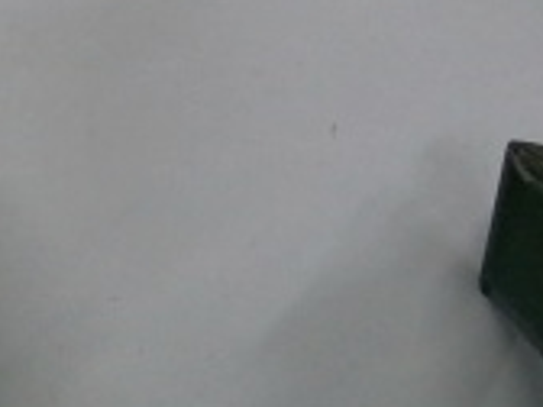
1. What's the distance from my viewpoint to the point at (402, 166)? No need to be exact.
around 12 centimeters
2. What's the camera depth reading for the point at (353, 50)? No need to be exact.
around 12 centimeters
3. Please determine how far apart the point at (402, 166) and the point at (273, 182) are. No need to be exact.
around 2 centimeters
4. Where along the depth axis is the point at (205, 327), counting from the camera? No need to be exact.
around 10 centimeters
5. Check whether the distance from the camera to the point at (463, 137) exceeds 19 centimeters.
nope
